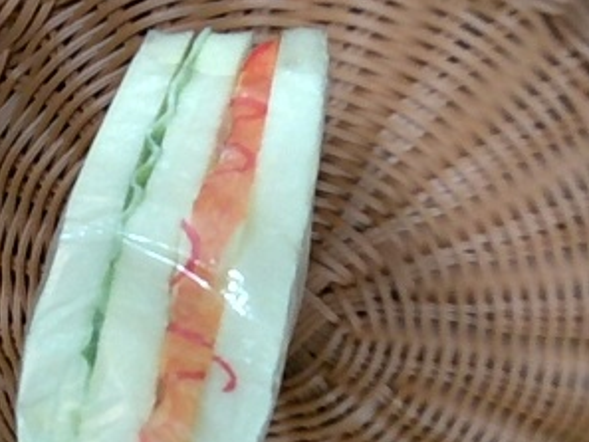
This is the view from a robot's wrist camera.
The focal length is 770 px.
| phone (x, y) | No phone visible |
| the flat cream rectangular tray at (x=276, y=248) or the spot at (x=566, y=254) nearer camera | Not in this picture |
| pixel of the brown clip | Not in the image |
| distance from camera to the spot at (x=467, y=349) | 23.3 cm |
